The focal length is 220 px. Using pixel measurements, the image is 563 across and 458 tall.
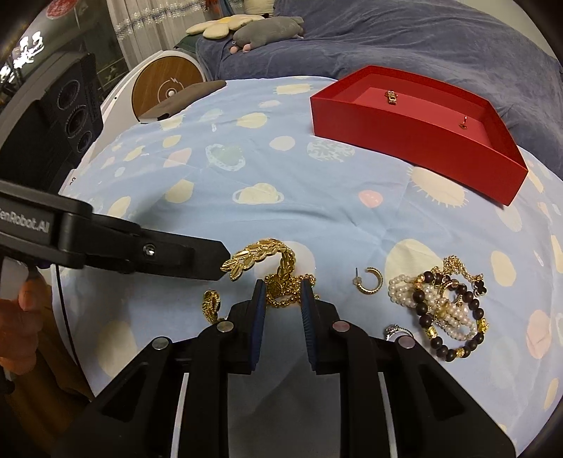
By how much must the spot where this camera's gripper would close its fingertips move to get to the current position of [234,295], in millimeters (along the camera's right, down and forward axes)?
(-32, 7, 6)

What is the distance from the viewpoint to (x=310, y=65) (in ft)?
2.313

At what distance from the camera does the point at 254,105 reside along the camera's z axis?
1.047ft

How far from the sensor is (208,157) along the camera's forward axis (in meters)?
0.239

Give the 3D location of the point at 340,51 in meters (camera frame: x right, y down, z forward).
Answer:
(0.243, -0.732, 0.647)

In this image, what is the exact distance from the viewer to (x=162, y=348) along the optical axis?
6.0 cm

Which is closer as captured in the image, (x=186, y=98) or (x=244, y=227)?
(x=244, y=227)

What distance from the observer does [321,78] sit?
0.364 meters

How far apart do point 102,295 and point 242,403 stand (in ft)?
0.530

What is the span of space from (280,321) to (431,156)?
193 millimetres

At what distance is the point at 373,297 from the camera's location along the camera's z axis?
11.9 centimetres

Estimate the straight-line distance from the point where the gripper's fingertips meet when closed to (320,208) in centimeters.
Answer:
6.9

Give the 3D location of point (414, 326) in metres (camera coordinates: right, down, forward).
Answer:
(0.079, 0.059, 0.103)

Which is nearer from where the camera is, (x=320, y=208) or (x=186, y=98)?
(x=320, y=208)

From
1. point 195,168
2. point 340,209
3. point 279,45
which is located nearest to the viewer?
point 340,209

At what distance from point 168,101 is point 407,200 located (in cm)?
58.4

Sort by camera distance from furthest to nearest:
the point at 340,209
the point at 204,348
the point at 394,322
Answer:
the point at 340,209
the point at 394,322
the point at 204,348

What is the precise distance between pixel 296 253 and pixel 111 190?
304 mm

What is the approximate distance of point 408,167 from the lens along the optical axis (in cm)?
18.1

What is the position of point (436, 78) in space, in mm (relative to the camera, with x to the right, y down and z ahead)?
(532, -520, 463)

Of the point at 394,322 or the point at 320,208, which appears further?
the point at 320,208

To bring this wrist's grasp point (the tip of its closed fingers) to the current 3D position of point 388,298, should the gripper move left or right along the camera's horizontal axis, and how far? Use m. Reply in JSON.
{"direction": "right", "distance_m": 0.065}

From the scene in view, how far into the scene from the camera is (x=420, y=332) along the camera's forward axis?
9.9 cm

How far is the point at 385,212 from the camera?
0.150m

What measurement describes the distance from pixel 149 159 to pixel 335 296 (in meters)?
0.320

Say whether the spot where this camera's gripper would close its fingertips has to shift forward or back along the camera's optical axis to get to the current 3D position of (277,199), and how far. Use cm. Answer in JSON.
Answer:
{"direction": "forward", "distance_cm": 4.9}

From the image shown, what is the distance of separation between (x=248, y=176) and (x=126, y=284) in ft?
0.505
